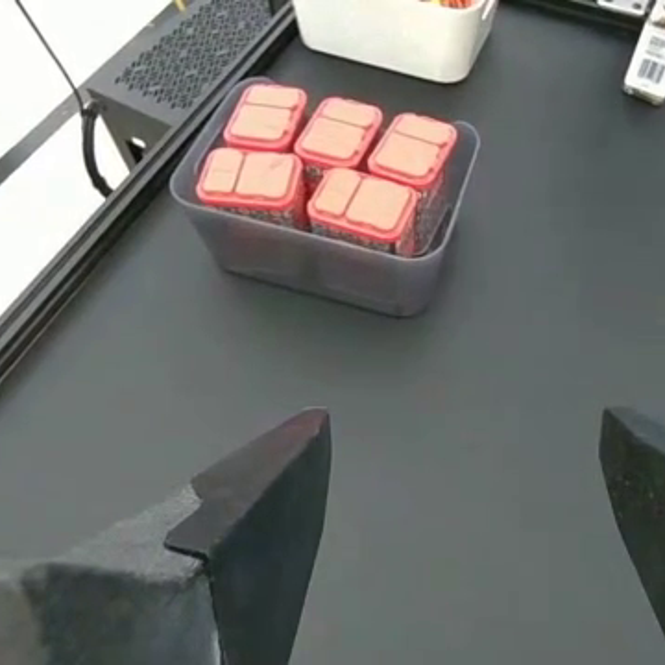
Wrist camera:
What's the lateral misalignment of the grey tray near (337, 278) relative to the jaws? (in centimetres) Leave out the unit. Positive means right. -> -6.0
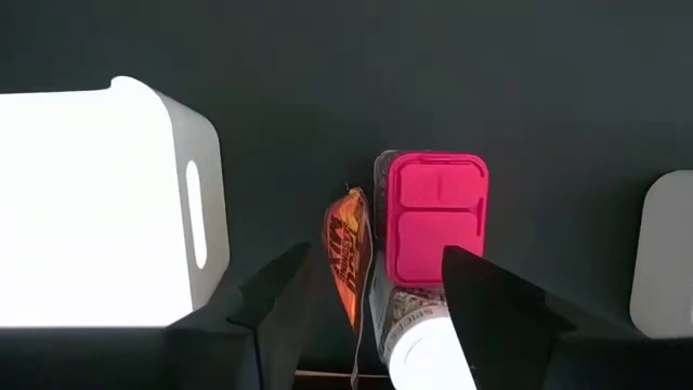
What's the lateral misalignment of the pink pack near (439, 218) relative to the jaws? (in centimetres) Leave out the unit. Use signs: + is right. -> +3.3
